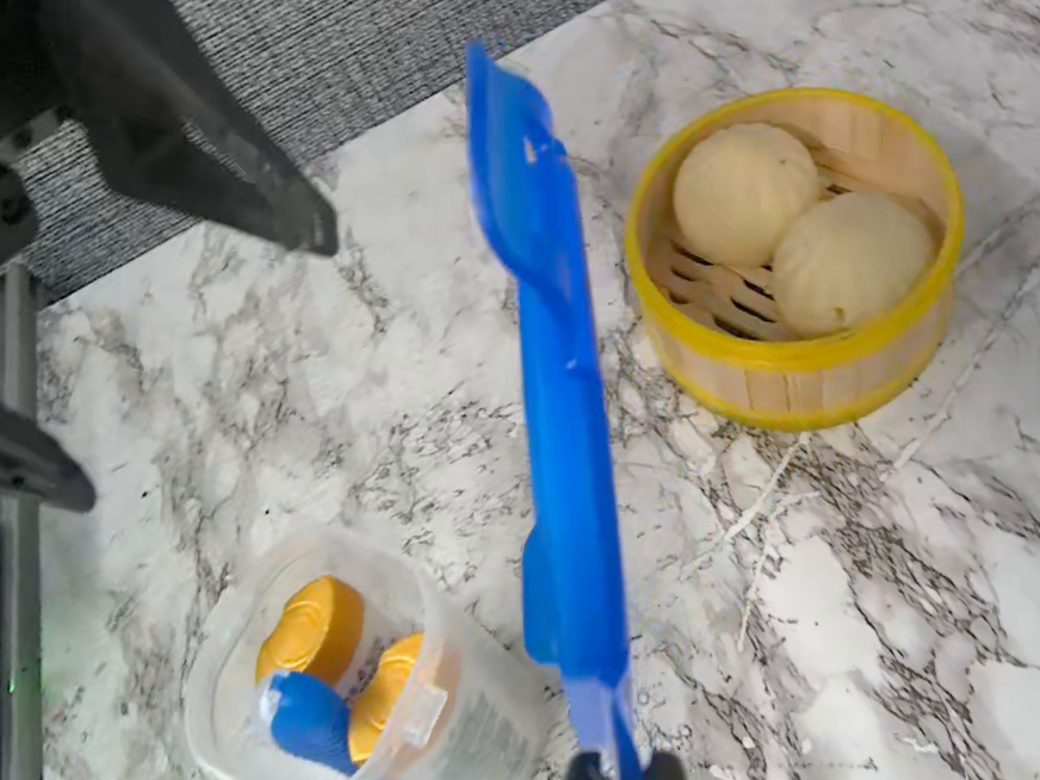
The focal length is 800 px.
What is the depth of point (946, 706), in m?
0.327
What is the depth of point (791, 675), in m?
0.346
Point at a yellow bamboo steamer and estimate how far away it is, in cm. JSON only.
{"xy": [799, 378], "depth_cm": 36.4}
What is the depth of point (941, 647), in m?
0.339
